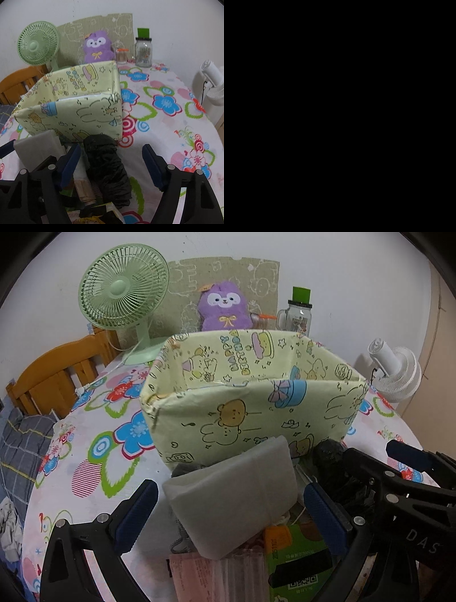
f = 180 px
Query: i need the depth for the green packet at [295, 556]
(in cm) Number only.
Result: 9.5
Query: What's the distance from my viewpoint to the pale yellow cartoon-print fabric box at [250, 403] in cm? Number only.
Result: 11.6
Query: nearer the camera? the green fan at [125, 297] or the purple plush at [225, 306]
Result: green fan
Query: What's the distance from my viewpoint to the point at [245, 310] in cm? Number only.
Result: 40.5
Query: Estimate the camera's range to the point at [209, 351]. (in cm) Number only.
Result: 22.2
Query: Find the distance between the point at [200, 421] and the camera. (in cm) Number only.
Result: 11.9
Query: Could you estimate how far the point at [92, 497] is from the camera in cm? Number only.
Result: 14.6
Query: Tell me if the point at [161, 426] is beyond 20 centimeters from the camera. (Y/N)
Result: N
